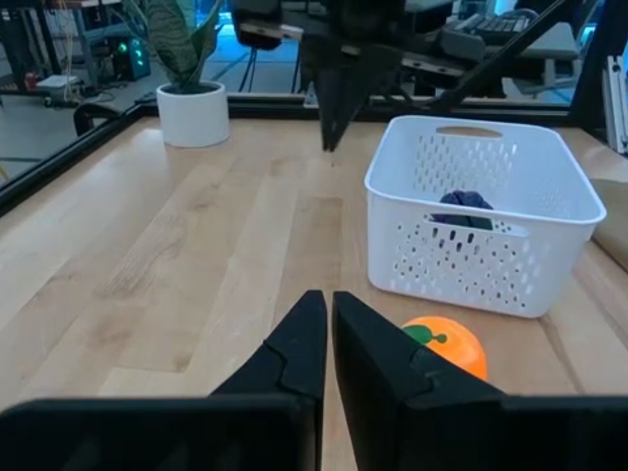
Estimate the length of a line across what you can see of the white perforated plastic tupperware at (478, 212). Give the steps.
Real span: about 14.3 cm
Edge pixels: (365, 192), (592, 233)
Span in pixels = sqrt((592 - 365)^2 + (233 - 192)^2) = 231 px
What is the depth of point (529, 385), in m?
0.25
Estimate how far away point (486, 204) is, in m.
0.39
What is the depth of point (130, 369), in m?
0.27
